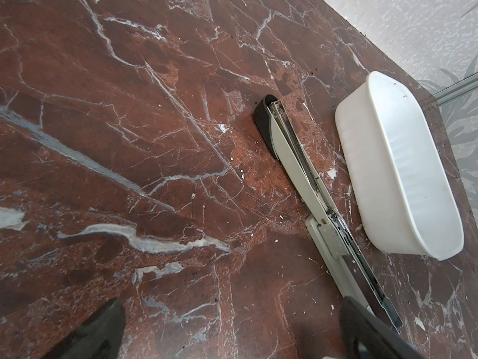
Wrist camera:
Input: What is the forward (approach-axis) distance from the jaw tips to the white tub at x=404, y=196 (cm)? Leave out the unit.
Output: 15.6
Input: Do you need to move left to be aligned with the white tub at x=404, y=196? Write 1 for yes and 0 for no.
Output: 0
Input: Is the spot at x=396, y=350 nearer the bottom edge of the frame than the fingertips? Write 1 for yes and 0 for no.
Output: 1
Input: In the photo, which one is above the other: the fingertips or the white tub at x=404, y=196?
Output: the white tub at x=404, y=196
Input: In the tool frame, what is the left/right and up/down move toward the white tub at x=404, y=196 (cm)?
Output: right: 20.3, then down: 3.6
